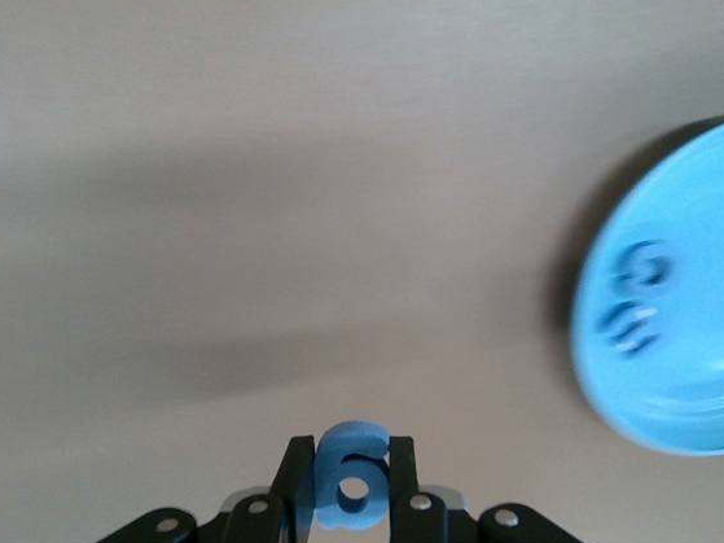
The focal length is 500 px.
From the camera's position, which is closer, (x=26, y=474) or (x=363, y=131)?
(x=363, y=131)

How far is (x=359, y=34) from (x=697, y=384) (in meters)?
0.276

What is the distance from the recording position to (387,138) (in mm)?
243

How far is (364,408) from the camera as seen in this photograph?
0.289 metres

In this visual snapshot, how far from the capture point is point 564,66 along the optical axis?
23.7 centimetres

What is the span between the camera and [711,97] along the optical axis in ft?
0.803

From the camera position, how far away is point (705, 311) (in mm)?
278

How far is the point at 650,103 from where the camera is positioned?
244mm

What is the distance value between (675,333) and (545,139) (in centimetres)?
13.9

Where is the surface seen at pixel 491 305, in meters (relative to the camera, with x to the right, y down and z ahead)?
(0.071, 0.019, 0.273)

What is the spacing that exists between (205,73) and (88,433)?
20.4 cm

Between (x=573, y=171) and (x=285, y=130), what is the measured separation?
145 millimetres

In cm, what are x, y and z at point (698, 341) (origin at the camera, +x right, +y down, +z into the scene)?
(19.8, 4.1, 28.3)

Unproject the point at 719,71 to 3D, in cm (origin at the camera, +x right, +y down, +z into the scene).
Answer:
(17.7, -9.9, 24.1)

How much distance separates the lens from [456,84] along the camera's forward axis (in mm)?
237

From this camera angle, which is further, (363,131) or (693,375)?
(693,375)

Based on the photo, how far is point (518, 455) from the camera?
30.6 cm

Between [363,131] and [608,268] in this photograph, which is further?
[608,268]

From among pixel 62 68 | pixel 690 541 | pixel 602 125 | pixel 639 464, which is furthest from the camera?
pixel 690 541

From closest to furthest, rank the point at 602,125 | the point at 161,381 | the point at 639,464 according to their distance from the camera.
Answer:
1. the point at 602,125
2. the point at 161,381
3. the point at 639,464

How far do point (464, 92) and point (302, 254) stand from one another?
0.112 metres

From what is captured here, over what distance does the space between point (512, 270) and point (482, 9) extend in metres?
0.128

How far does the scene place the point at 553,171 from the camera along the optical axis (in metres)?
0.252
